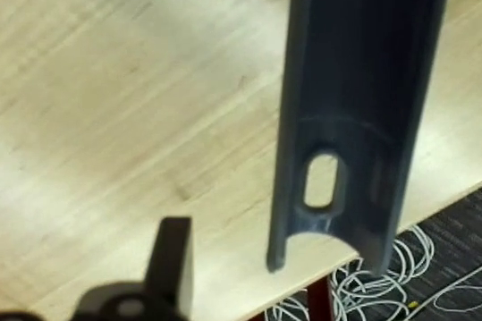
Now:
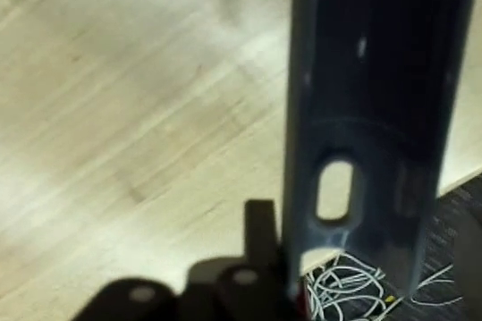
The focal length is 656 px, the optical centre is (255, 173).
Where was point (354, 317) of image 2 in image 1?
out of view
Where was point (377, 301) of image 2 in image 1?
[401, 307]
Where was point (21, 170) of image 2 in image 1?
[80, 170]
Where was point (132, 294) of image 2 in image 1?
on the gripper
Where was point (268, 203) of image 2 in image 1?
moved
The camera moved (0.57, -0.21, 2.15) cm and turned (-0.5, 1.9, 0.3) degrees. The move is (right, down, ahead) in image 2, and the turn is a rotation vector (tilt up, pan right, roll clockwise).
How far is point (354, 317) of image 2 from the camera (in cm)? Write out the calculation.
Same point in image 1: out of view, so can't triangulate
Estimated depth ~ 189.8 cm
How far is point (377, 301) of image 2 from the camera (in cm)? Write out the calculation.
Same point in image 1: (401, 307)
Lens distortion: small
Corrected for the turn = (401, 307) rotated by (0.5, -1.9, -0.3) degrees = (379, 299)
Disparity in x = 379 - 377 = 2 px, too small to triangulate
Estimated depth ~ 185.1 cm
